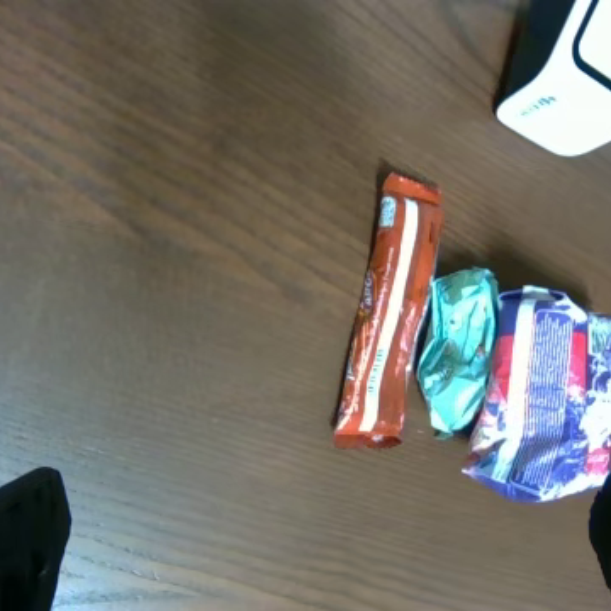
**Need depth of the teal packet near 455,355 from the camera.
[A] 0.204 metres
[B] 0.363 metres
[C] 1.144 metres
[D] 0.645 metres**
B

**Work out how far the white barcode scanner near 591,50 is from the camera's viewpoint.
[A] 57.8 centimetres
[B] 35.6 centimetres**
B

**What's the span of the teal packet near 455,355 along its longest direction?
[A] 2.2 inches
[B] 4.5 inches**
B

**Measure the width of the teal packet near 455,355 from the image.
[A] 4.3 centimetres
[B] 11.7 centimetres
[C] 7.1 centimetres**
A

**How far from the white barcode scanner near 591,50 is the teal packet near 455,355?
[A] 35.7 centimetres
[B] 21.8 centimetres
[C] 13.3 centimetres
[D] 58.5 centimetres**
B

